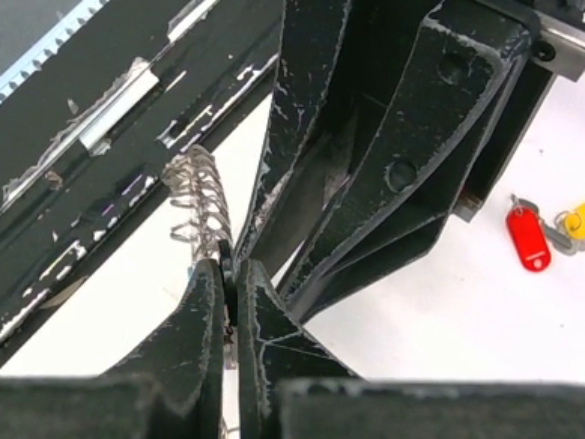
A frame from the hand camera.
How far off is the spot at pixel (x=63, y=145) from the red-tagged key located at (x=528, y=236)? Answer in cm. Digits only. 33.5
Which is the more distant of the red-tagged key located at (x=528, y=236) and the spot at pixel (x=489, y=96)? red-tagged key located at (x=528, y=236)
Is the spot at pixel (x=564, y=32) located more distant from the camera compared to the spot at pixel (x=131, y=268)? no
Where along the depth axis is the spot at pixel (x=63, y=145), counting from the camera? Answer in cm. Digits only. 38.6
